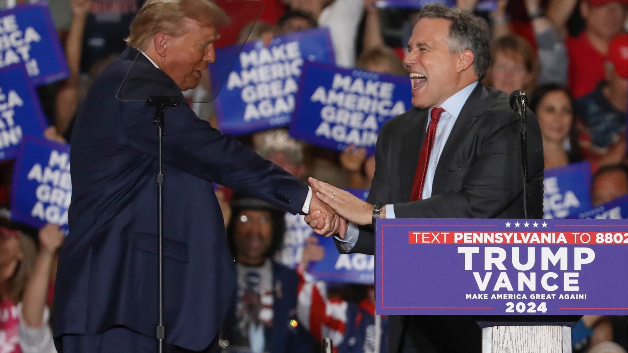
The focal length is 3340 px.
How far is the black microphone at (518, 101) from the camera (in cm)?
1403.2
